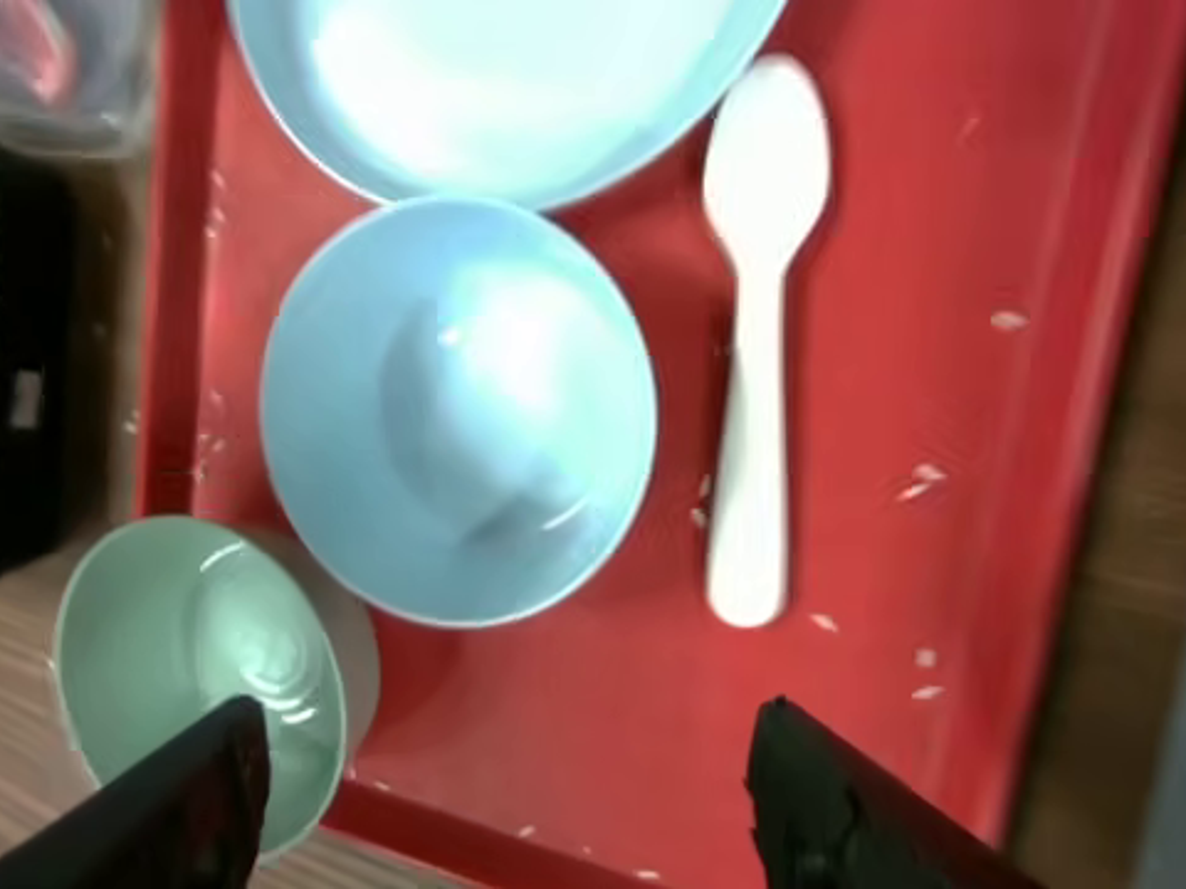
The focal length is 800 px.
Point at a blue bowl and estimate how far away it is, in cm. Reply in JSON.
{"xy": [458, 406], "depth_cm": 26.8}
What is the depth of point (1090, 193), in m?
0.201
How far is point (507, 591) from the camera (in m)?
0.232
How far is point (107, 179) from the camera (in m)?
0.314
